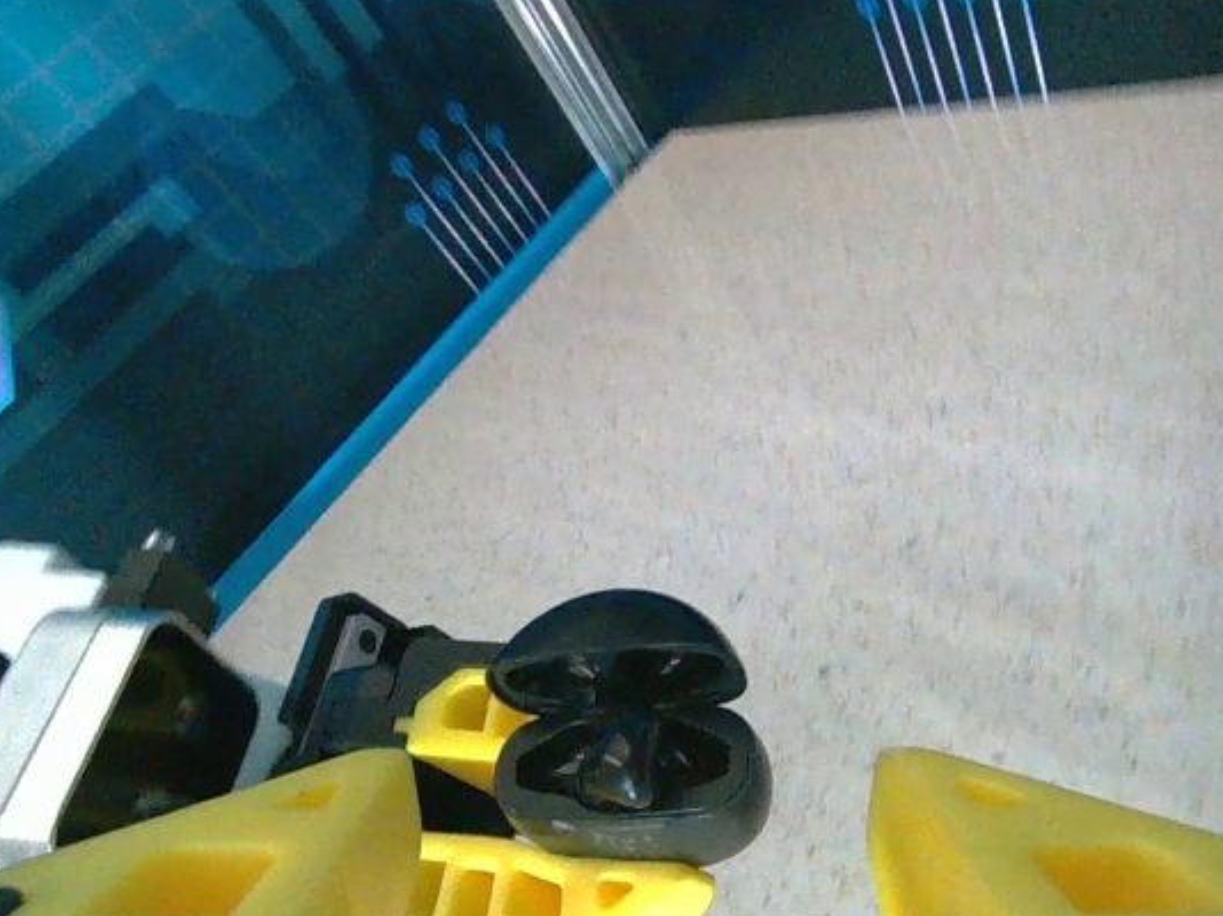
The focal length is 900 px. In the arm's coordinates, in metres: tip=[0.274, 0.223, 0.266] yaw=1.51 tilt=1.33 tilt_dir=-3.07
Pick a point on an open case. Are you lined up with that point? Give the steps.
Open case: pixel (635, 782)
Where the gripper would land, going straight down: below the image
Gap right in the image ≈ -0.023 m
Gap up in the image ≈ 0.026 m
Image right, in the arm's axes = (cos(yaw), sin(yaw)) = (cos(1.51), sin(1.51)) = (0.061, 0.998)
Image up, in the arm's axes = (-sin(yaw), cos(yaw)) = (-0.998, 0.061)
Move = gap right × image right + gap up × image up = -0.023 × (0.061, 0.998) + 0.026 × (-0.998, 0.061) = (-0.027, -0.021) m
Goal = tip + move = (0.274, 0.223) + (-0.027, -0.021) = (0.247, 0.202) m
Distance to move = √((-0.027)² + (-0.021)²) = 0.034 m
Lined up (within 0.02 m)? 0.034 ≥ 0.02, so no
